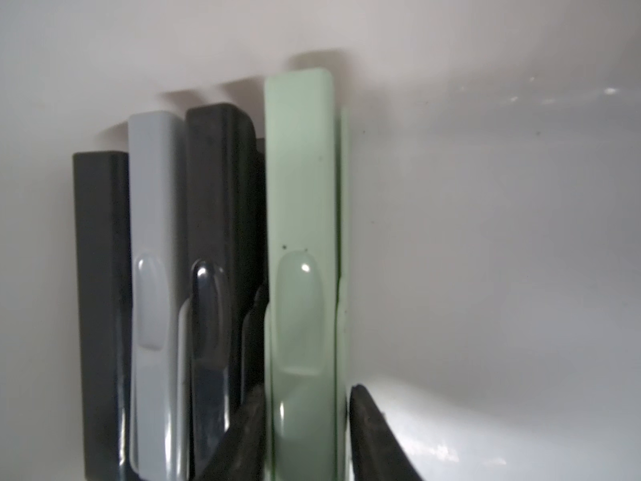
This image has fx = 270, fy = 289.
In this picture, how far from the camera is the spot at x=415, y=186? [centimeters] Use a full sentence.
Answer:
The range from the camera to the spot at x=415, y=186 is 10.3 cm.
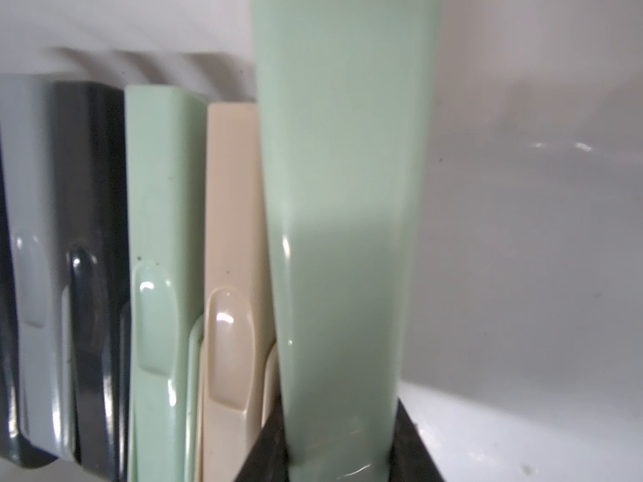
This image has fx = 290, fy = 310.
In this picture, how far from the camera is the spot at x=453, y=365? [centimeters] Use a full sentence.
Answer:
The range from the camera to the spot at x=453, y=365 is 9.7 cm.
